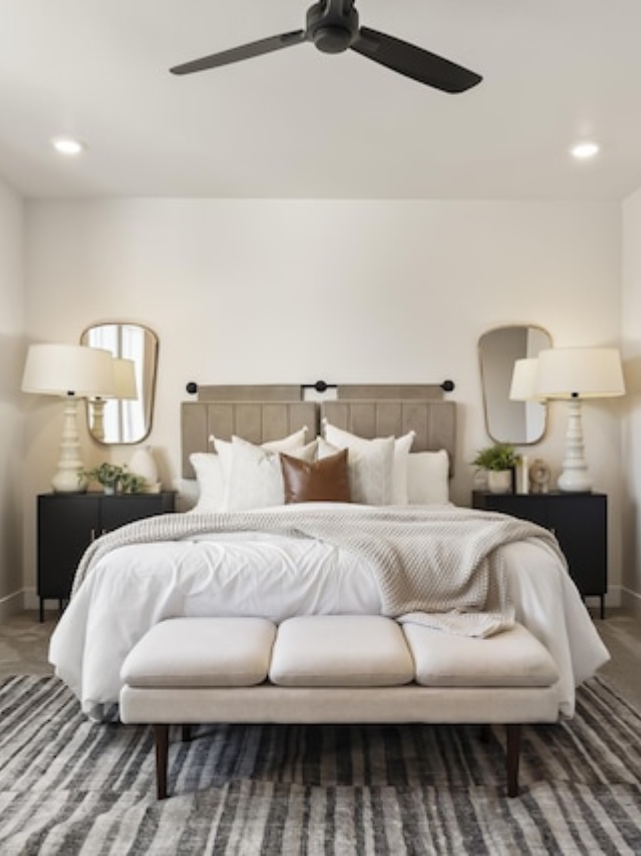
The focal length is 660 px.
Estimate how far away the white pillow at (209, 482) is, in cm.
404.3
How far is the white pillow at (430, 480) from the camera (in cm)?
409.8
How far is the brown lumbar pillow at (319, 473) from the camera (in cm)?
351.4
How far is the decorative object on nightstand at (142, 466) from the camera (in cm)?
423.4
